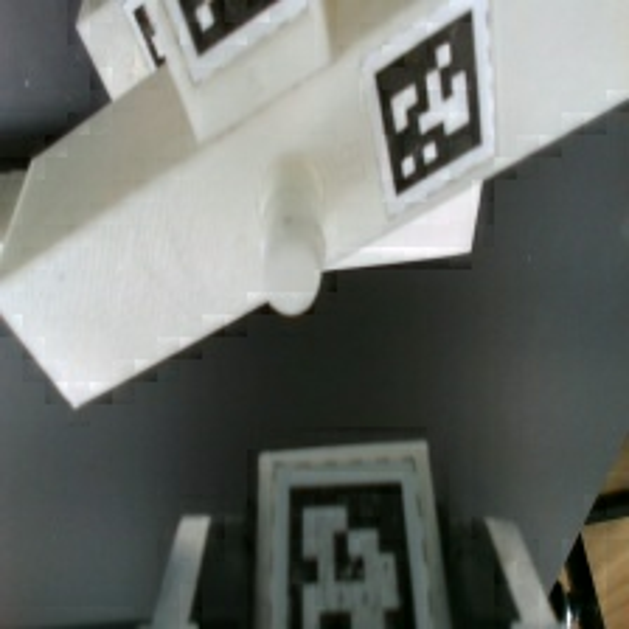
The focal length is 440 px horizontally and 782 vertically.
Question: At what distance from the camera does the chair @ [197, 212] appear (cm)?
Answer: 10.2 cm

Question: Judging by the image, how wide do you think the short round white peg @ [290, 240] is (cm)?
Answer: 1.1 cm

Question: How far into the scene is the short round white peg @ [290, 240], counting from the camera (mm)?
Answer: 89 mm

